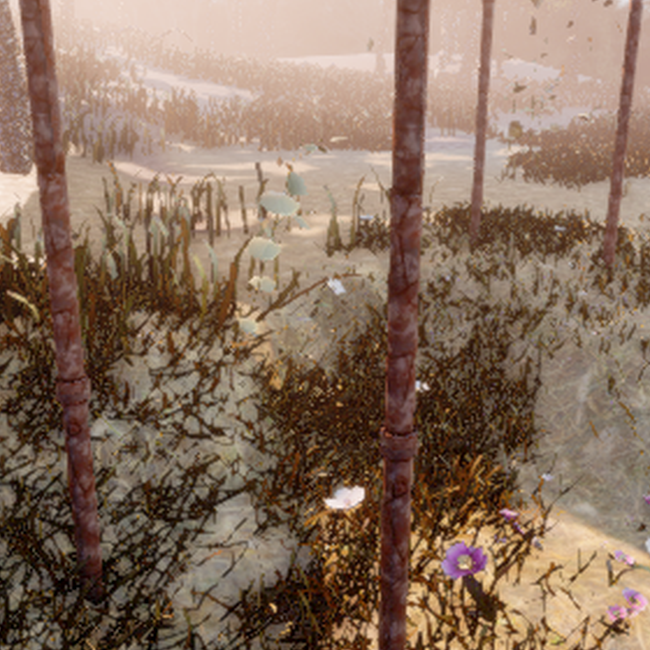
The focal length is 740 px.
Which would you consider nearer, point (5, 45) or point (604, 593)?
point (604, 593)

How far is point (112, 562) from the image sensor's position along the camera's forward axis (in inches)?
209

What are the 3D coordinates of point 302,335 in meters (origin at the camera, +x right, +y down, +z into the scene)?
(-0.26, 0.11, 9.07)

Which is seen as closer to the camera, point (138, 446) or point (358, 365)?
point (138, 446)

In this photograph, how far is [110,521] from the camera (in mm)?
5632

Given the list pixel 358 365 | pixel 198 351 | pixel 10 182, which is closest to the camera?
pixel 198 351

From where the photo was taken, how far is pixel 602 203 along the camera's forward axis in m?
16.7

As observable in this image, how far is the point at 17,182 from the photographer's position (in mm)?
15980

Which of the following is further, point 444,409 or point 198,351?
point 444,409

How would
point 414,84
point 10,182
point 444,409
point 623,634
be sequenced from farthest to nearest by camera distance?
point 10,182
point 444,409
point 623,634
point 414,84

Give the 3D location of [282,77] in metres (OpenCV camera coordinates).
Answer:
(-2.40, -14.11, 41.59)

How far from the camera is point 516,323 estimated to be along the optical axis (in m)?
9.34

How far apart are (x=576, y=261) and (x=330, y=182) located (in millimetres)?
8918

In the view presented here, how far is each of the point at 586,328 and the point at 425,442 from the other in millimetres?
2480

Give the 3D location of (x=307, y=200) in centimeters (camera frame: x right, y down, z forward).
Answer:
(-37, -279, 1638)

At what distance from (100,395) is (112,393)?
0.11 metres

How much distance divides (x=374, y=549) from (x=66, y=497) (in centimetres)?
242

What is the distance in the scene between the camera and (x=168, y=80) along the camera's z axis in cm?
3680

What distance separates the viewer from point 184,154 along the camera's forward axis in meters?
22.2

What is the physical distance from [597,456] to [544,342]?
6.08ft

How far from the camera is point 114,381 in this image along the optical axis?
666 cm

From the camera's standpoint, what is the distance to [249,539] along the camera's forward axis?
6078 millimetres

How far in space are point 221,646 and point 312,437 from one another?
2.92 meters
